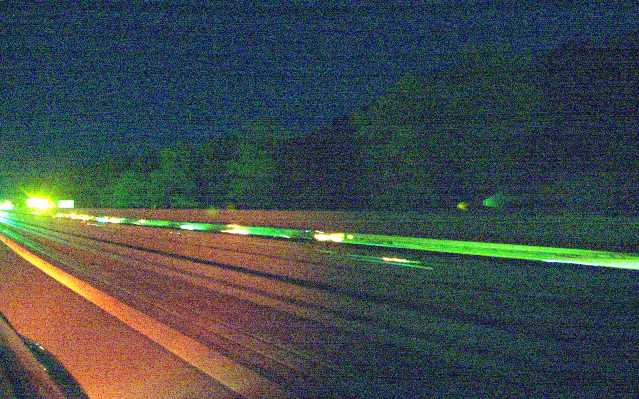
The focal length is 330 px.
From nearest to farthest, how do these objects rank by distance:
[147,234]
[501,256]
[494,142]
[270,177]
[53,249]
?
1. [501,256]
2. [53,249]
3. [494,142]
4. [147,234]
5. [270,177]

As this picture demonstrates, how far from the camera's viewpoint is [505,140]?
34692mm

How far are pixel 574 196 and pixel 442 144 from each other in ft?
155

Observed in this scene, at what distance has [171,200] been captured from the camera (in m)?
63.9

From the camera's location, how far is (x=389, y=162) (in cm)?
4075

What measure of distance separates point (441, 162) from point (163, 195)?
190 ft

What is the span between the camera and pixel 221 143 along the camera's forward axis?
244 feet

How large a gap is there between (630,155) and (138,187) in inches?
4102

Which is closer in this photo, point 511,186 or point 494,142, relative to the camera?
point 494,142

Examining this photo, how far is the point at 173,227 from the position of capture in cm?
652

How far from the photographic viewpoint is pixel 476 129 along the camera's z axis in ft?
108

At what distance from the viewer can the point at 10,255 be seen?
34.4 ft

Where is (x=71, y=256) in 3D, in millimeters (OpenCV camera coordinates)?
(-7155, 1660, 9772)

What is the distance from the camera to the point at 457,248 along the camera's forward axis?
92.3 inches

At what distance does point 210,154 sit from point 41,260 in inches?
2559

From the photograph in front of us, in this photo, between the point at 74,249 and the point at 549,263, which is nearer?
the point at 549,263

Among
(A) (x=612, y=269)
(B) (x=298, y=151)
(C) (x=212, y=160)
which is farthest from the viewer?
(B) (x=298, y=151)

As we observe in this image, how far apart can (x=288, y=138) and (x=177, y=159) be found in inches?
1135

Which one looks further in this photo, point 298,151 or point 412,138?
point 298,151

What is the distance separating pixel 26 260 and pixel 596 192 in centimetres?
8135

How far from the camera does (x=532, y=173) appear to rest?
113ft

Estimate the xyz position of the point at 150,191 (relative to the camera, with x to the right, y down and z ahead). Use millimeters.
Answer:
(-39243, -1666, 79703)

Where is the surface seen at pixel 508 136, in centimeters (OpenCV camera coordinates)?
(1838, -568, 3155)
